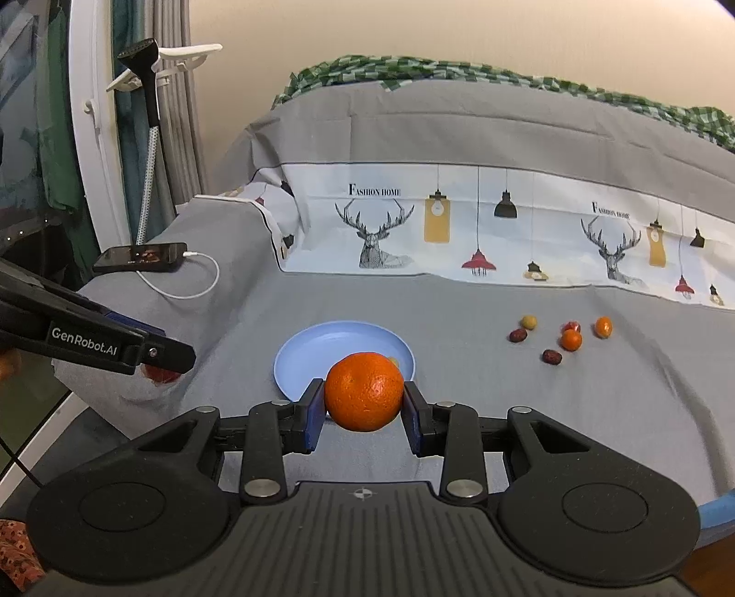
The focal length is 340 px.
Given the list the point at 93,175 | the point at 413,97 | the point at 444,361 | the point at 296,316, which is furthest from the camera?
the point at 93,175

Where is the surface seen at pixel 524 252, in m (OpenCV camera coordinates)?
(0.380, -0.136, 0.752)

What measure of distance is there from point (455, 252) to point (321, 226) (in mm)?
330

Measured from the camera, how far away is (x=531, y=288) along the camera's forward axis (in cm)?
67.4

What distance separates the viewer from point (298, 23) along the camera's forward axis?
30.40 inches

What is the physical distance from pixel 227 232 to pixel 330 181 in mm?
323

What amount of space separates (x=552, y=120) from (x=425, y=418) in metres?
0.865

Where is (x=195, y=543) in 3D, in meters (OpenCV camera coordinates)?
(-0.026, 0.036, 0.039)

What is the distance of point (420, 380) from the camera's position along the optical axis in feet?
1.569

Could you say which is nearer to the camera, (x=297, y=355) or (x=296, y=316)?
(x=297, y=355)

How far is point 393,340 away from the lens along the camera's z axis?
52.8 centimetres

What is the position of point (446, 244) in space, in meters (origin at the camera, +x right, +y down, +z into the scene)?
(0.191, -0.153, 0.784)

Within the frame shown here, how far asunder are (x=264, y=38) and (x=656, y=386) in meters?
1.338

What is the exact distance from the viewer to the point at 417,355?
52.6 centimetres

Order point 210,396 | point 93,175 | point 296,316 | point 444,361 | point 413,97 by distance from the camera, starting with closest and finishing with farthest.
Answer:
point 210,396
point 444,361
point 296,316
point 413,97
point 93,175

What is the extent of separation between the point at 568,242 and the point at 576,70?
0.537 meters

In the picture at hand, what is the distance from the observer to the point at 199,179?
1092mm

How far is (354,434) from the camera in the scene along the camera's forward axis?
1.320ft

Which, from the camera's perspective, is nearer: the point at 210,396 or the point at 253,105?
the point at 210,396

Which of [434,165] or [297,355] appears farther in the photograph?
[434,165]

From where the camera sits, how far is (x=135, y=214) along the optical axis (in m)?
0.928

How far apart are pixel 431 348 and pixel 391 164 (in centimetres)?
48.5

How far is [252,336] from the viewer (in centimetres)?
57.5
